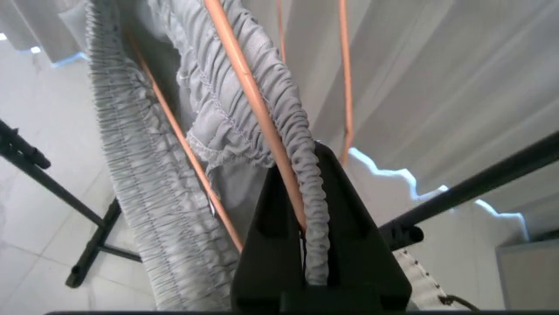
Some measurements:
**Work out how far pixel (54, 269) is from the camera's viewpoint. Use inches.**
36.2 in

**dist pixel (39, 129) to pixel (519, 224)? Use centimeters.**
219.4 cm

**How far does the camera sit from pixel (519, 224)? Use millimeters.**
1342 mm

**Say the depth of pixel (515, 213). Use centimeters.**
125.7 cm

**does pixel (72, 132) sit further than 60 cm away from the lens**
yes

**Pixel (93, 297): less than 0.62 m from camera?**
no

